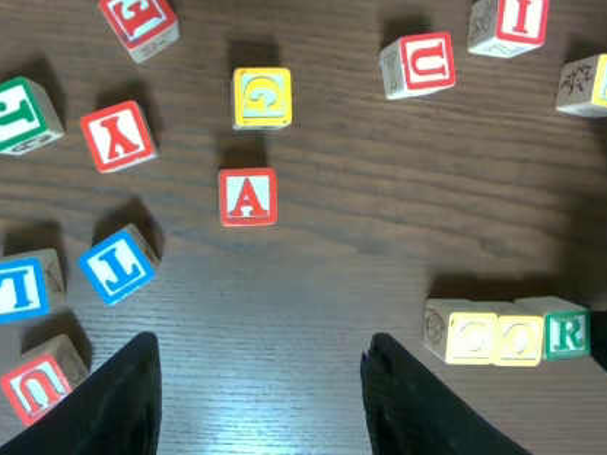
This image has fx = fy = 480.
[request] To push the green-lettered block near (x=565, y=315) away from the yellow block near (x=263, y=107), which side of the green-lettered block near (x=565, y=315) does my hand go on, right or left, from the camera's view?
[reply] left
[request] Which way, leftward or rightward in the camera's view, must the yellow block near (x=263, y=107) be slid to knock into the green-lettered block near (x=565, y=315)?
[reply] rightward
